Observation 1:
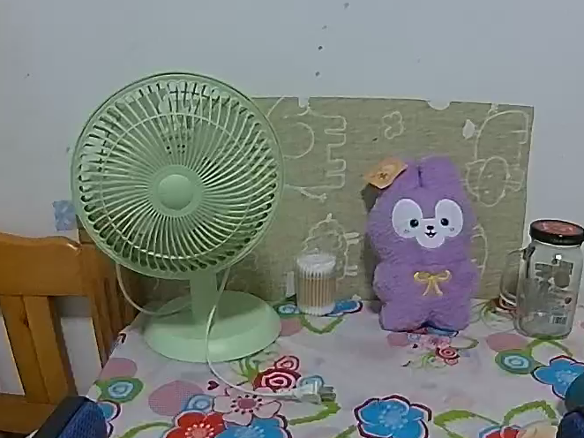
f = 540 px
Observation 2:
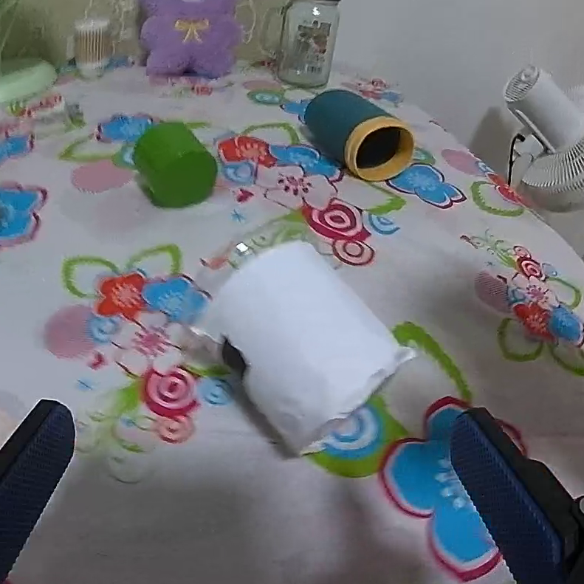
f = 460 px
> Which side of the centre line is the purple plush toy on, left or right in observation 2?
left
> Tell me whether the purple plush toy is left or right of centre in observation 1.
right
